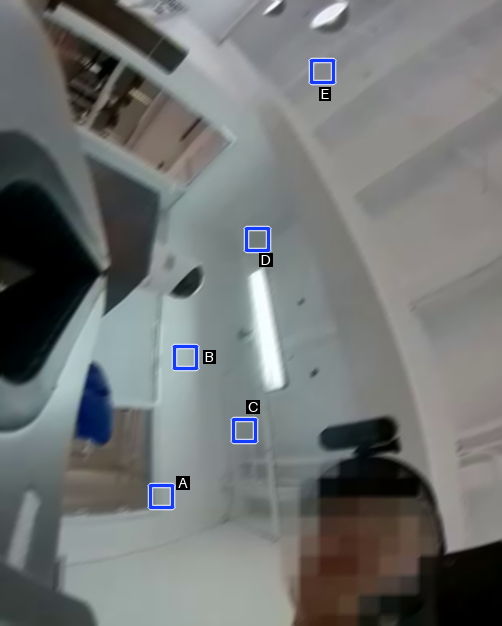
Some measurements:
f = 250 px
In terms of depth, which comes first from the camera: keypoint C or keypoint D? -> Keypoint C
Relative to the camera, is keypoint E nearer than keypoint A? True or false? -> False
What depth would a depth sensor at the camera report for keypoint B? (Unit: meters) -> 2.78 m
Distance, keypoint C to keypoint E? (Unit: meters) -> 5.52 m
